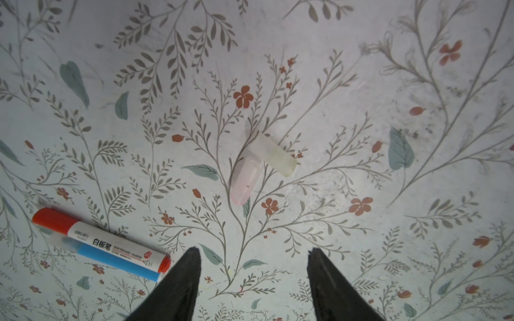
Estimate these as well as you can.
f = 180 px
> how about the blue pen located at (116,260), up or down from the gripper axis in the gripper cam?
down
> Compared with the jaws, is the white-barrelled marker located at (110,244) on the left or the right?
left
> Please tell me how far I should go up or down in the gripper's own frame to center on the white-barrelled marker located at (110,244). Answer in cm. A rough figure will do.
7 down
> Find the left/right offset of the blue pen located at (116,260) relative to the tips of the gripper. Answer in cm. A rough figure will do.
15 to the left
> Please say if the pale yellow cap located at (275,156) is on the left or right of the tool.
right
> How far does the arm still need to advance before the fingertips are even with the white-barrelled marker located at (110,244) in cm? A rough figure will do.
7
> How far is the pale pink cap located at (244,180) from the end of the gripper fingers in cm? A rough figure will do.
6
